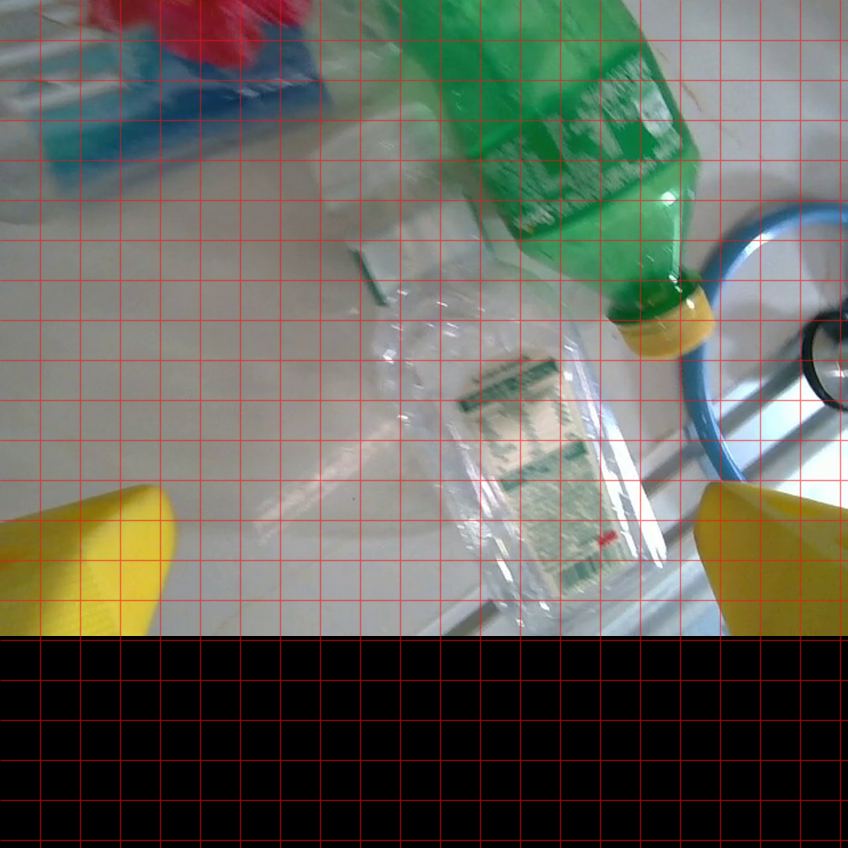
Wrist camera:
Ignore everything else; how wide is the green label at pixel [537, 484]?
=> 29 millimeters
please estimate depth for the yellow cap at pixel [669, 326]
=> 167 millimeters
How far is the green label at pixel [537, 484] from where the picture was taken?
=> 145 millimeters
